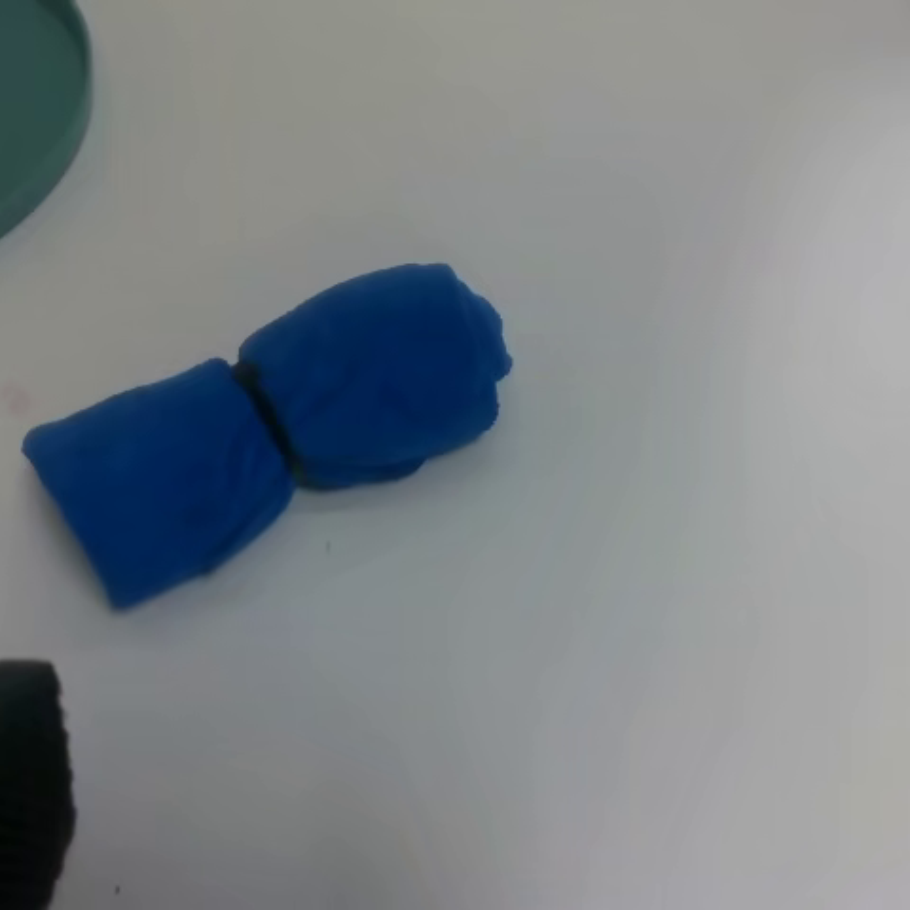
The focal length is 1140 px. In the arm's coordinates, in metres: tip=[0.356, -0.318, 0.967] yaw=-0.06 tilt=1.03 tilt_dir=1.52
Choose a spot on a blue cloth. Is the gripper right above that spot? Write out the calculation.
Blue cloth: at (167, 474)
Where the gripper would land: below the image
Offset right in the image ≈ -0.116 m
Offset up in the image ≈ 0.165 m
Image right, in the arm's axes = (cos(yaw), sin(yaw)) = (cos(-0.06), sin(-0.06)) = (0.998, -0.060)
Image up, in the arm's axes = (-sin(yaw), cos(yaw)) = (0.060, 0.998)
Move = offset right × image right + offset up × image up = -0.116 × (0.998, -0.060) + 0.165 × (0.060, 0.998) = (-0.106, 0.172) m
New position = tip + move = (0.356, -0.318) + (-0.106, 0.172) = (0.250, -0.146) m
Length of the move = √((-0.106)² + 0.172²) = 0.202 m
Lined up (within 0.02 m)? 0.202 ≥ 0.02, so no
